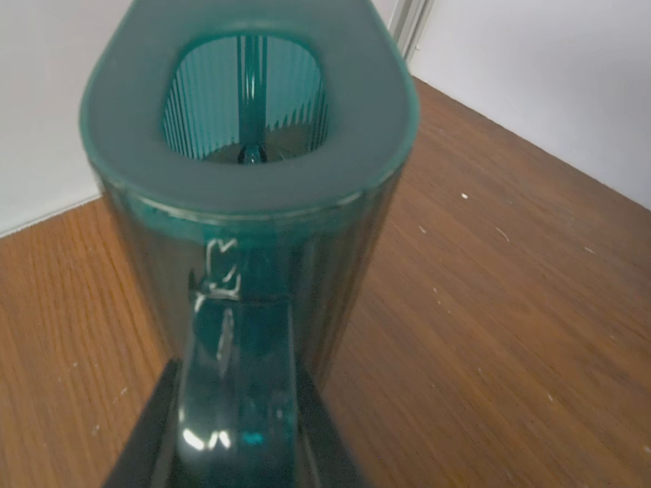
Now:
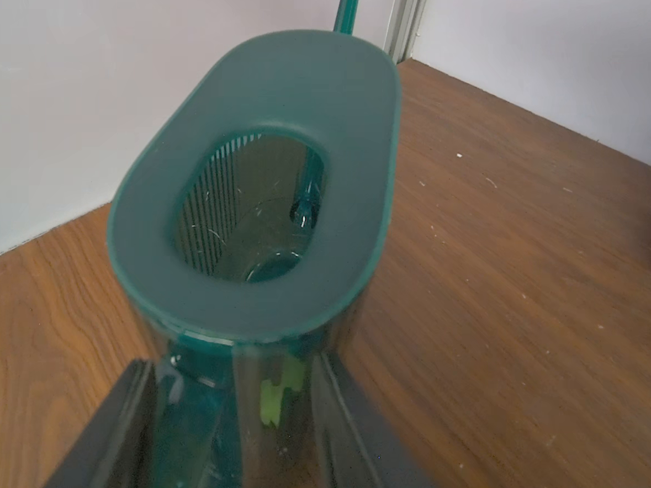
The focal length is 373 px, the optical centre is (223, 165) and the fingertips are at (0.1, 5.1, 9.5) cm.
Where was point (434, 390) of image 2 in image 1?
out of view
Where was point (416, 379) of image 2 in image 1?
out of view
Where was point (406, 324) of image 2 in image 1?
[403, 433]
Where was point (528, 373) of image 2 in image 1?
out of view
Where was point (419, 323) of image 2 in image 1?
[420, 433]
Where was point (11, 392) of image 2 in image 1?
out of view
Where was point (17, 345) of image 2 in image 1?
out of view
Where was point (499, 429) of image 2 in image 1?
out of view
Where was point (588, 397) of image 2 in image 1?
out of view
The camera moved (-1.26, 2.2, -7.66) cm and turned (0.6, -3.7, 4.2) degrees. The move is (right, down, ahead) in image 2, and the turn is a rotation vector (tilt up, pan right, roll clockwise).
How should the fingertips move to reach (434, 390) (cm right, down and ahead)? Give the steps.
Match in image 1: out of view, so can't triangulate
Estimated depth ≈ 23.6 cm
Right of the camera ≈ 13.3 cm
Down from the camera ≈ 13.3 cm
Offset = (right, down, depth) - fingertips = (13.3, 13.3, 23.6) - (0.1, 5.1, 9.5) = (13.2, 8.2, 14.1) cm
If I closed now, would that point be between the fingertips? no
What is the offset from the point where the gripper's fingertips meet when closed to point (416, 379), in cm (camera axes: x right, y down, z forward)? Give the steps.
Match in image 1: out of view, so can't triangulate
Estimated depth ≈ 24.1 cm
Right of the camera ≈ 12.4 cm
Down from the camera ≈ 12.9 cm
Offset = (right, down, depth) - fingertips = (12.4, 12.9, 24.1) - (0.1, 5.1, 9.5) = (12.3, 7.8, 14.6) cm
If I closed now, would that point be between the fingertips? no
